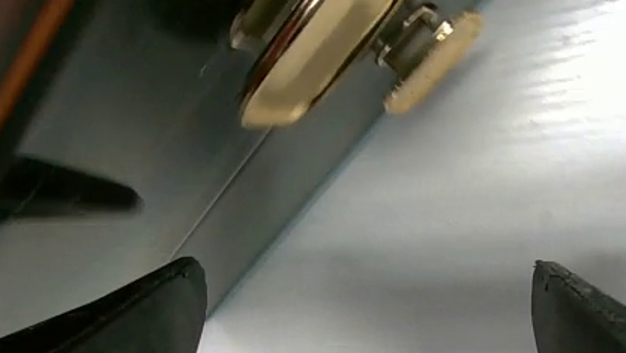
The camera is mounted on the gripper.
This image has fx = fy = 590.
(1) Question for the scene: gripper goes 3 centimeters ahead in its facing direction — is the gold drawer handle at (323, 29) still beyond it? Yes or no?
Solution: No.
